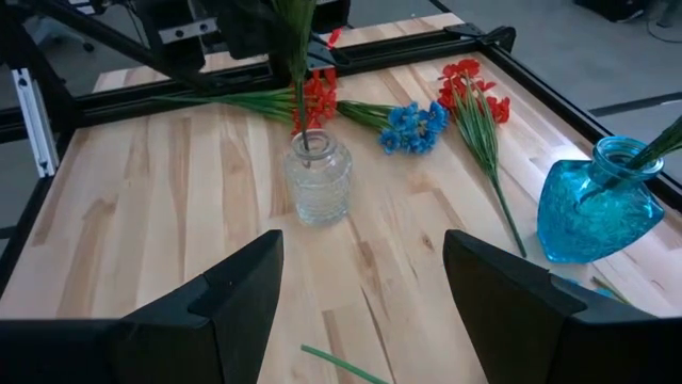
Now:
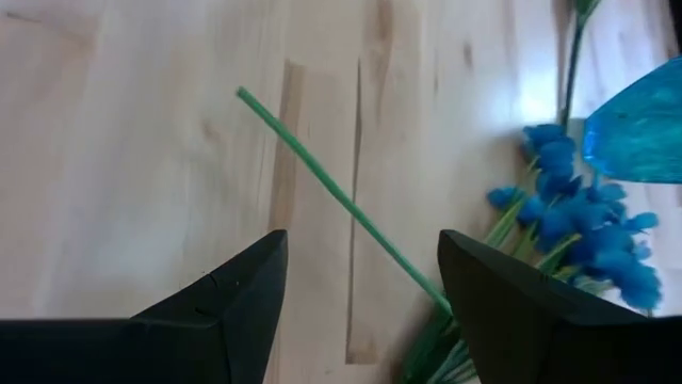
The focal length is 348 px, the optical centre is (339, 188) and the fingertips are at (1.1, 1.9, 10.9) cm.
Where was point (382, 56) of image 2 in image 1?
[373, 276]
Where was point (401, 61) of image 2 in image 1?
[386, 272]
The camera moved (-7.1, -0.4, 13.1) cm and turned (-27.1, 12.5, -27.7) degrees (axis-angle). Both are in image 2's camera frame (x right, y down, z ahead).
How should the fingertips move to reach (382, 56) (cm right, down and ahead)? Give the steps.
Match in image 1: (373, 276)
Lens distortion: small
With the camera's turn undone = (373, 276) rotated by (27.1, -12.5, 27.7) degrees = (293, 101)
Disparity in x = 293 - 382 = -89 px
Pixels from centre = 293 - 339 = -46 px
Depth = (focal length * move right - pixels from centre * move ahead) / disparity = (348 * (-7.1) - (-46) * 13.1) / (-89) = (-2470.8 - (-602.6)) / (-89) = -1868.2 / (-89) = 21.0 cm
Right of the camera = (x - centre x) * depth / focal length = (382 - 339) * 21.0 / 348 = 2.6 cm
Down from the camera = (y - centre y) * depth / focal length = (56 - 188) * 21.0 / 348 = -8.0 cm
From the fingertips = (right, down, depth) - fingertips = (2.6, -8.0, 21.0) - (1.1, 1.9, 10.9) = (1.5, -9.9, 10.1) cm
Between the fingers? no
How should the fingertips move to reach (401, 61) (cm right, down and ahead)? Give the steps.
Match in image 1: (386, 272)
Lens distortion: small
With the camera's turn undone = (386, 272) rotated by (27.1, -12.5, 27.7) degrees = (307, 104)
Disparity in x = 307 - 401 = -94 px
Pixels from centre = 307 - 339 = -32 px
Depth = (focal length * move right - pixels from centre * move ahead) / disparity = (348 * (-7.1) - (-32) * 13.1) / (-94) = (-2470.8 - (-419.2)) / (-94) = -2051.6 / (-94) = 21.8 cm
Right of the camera = (x - centre x) * depth / focal length = (401 - 339) * 21.8 / 348 = 3.9 cm
Down from the camera = (y - centre y) * depth / focal length = (61 - 188) * 21.8 / 348 = -8.0 cm
From the fingertips = (right, down, depth) - fingertips = (3.9, -8.0, 21.8) - (1.1, 1.9, 10.9) = (2.8, -9.9, 10.9) cm
Between the fingers? no
